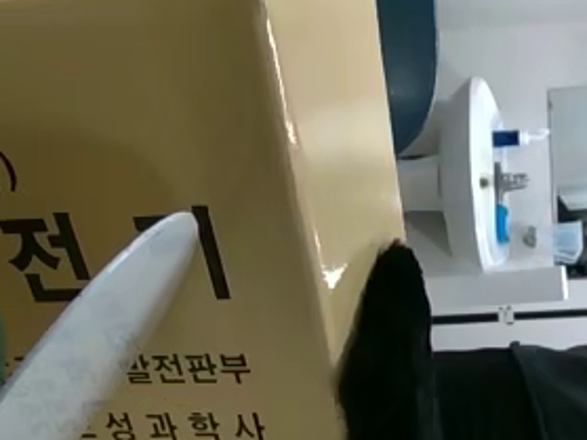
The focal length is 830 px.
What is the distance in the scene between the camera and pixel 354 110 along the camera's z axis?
7.72 inches

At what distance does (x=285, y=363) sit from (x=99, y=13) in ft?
0.242

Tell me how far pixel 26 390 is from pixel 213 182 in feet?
0.180

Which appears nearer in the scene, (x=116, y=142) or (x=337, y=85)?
(x=116, y=142)

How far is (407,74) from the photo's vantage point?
636mm

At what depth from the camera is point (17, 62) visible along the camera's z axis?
0.154 metres

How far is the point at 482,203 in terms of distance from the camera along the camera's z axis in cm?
240.7

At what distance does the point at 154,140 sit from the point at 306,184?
0.028 metres

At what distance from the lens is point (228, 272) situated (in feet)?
0.534

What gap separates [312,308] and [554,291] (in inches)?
88.09

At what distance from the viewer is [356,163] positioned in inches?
7.69

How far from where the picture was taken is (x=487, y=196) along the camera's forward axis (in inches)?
97.14

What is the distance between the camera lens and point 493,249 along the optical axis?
244.0 cm

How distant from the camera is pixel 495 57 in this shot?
2708 millimetres

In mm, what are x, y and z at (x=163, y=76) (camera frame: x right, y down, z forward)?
(-22, -24, 148)

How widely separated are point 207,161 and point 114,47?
0.079ft

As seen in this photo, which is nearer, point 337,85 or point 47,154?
point 47,154

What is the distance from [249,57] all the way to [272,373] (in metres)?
0.065

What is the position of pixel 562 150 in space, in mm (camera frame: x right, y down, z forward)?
(930, -242, 2779)

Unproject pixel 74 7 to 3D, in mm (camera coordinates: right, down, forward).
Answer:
(-36, -35, 146)

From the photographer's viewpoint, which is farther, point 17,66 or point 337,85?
point 337,85
